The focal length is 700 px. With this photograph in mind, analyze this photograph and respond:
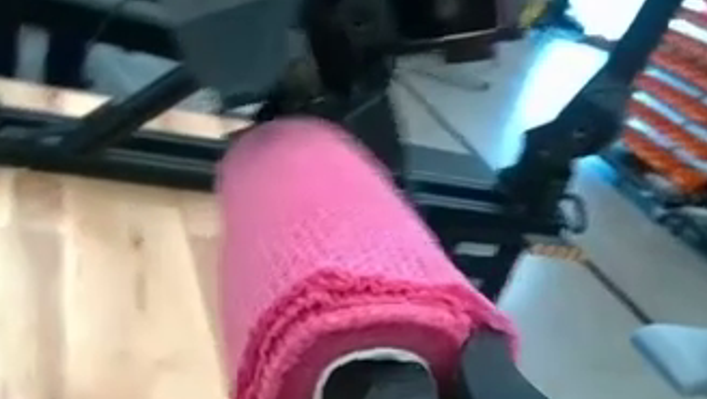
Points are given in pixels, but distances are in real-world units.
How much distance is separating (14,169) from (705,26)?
388.5cm

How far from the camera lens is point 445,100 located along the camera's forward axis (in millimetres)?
4302

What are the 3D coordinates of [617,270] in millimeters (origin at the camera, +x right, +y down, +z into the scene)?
(1125, 304, 2941)

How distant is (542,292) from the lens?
2530 mm

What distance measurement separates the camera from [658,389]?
215.2 cm

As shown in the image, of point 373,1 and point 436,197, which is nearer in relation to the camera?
point 373,1

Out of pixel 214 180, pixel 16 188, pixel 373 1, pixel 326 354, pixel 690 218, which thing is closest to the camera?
pixel 326 354

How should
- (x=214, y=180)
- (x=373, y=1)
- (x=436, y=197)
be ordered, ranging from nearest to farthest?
(x=373, y=1) → (x=214, y=180) → (x=436, y=197)

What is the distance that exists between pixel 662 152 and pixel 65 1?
353.0cm

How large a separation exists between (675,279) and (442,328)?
328.1 cm

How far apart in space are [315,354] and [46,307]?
36.3 centimetres

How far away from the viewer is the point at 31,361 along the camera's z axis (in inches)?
14.62

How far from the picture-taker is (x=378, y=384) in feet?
0.282

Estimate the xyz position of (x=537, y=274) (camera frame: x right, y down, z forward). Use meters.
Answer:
(0.706, 0.290, 2.653)

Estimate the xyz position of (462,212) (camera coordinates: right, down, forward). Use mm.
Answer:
(110, 14, 706)

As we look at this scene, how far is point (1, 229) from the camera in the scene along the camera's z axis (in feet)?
1.526

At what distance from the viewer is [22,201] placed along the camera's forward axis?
50.2cm

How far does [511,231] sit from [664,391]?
1752 mm

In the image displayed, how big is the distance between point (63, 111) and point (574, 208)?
1.713 ft

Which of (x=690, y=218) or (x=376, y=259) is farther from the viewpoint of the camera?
(x=690, y=218)

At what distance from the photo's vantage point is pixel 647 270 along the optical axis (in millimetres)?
3047

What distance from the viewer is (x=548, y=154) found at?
0.711 meters

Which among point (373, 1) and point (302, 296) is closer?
point (302, 296)
